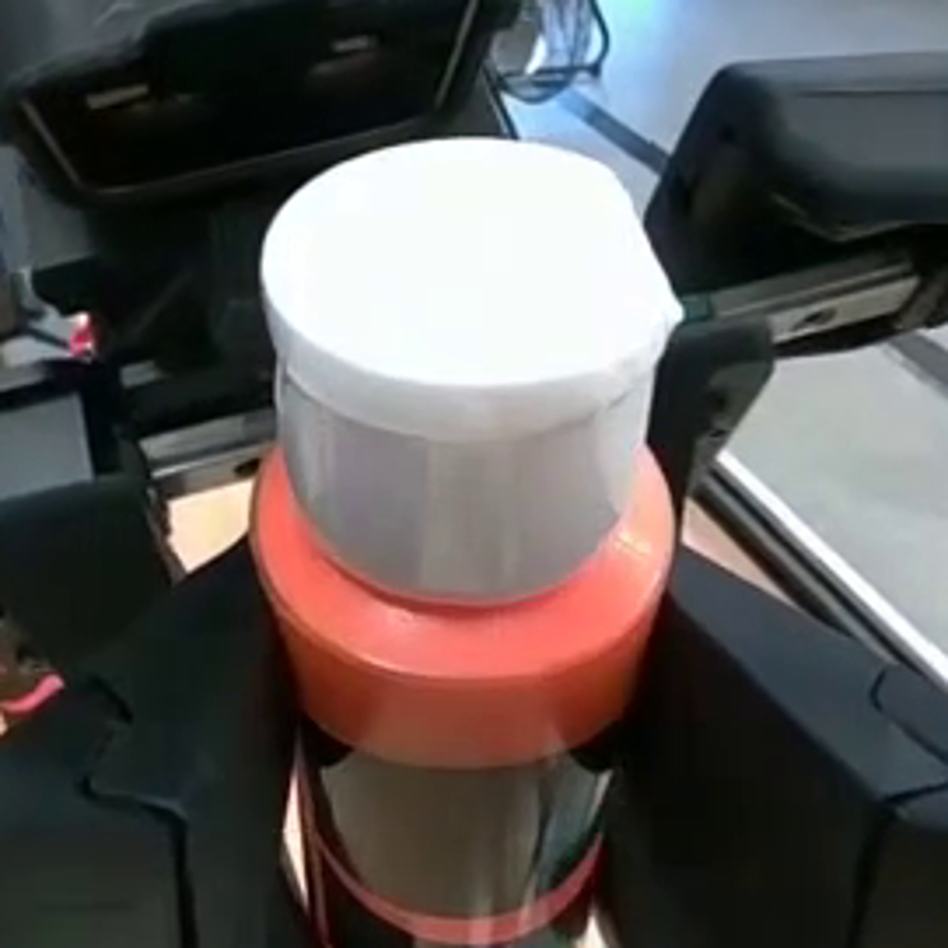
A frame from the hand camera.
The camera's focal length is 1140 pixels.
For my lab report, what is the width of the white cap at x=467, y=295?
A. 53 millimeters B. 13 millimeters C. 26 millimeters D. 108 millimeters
C
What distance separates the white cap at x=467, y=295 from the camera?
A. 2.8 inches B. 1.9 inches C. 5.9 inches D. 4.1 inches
A
